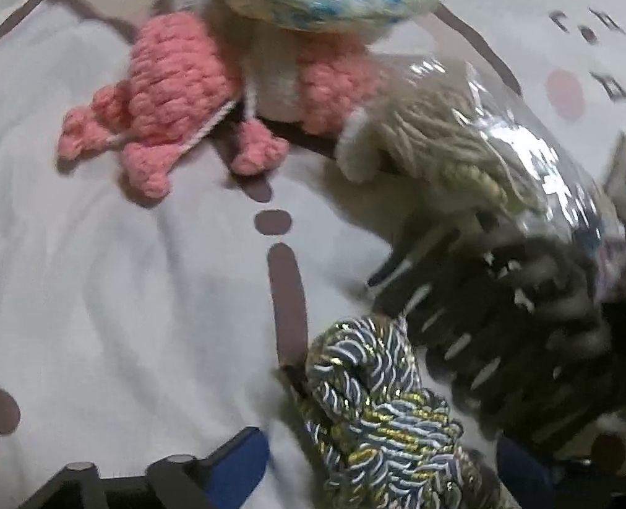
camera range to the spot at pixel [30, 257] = 16.0 centimetres.
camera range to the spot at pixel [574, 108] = 23.7 centimetres.
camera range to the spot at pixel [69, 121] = 16.9 centimetres.
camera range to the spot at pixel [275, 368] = 15.9 centimetres.
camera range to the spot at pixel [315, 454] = 14.6 centimetres.
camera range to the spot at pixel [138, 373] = 15.2 centimetres.
